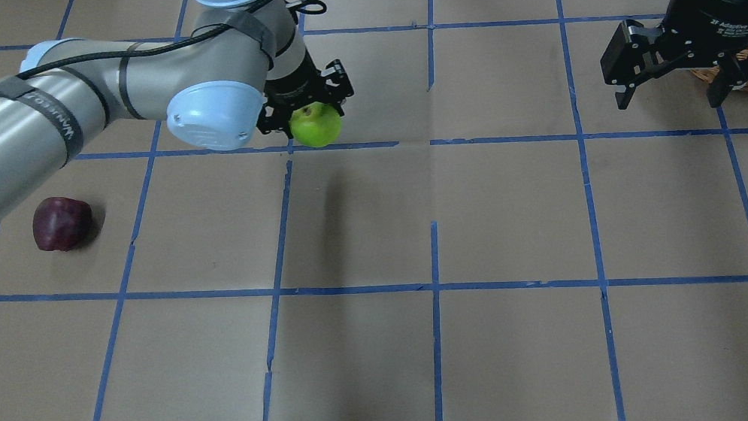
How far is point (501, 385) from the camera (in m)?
0.723
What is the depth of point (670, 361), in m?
0.726
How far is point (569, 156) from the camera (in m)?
0.861
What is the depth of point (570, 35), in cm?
95.3
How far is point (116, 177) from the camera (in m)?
0.893
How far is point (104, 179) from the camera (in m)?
0.892
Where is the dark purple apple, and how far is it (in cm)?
(60, 222), 79.0 cm
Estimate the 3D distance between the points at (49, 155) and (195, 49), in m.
0.146
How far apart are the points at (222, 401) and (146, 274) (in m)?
0.232
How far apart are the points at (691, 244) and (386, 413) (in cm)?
51.0
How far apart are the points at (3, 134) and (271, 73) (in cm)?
27.1
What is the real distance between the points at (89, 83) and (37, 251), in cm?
52.6
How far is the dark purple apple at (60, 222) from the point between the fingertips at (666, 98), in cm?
84.8
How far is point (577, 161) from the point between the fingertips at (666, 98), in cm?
33.0
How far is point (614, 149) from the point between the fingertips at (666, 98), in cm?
33.6
